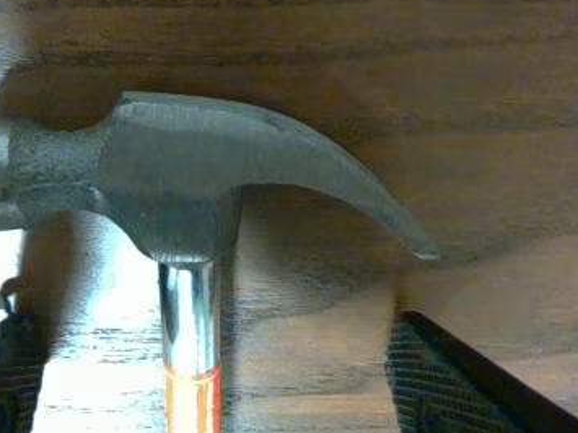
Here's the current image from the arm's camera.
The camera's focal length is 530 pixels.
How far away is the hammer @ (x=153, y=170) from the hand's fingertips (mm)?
43 mm

